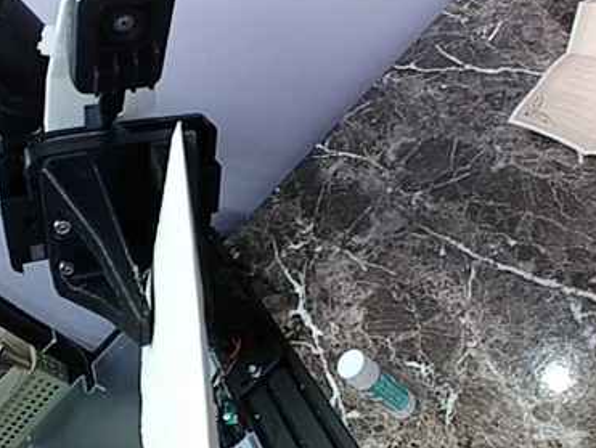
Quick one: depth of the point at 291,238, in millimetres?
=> 677 millimetres
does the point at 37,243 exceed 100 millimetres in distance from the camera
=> yes
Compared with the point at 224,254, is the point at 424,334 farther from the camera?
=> no
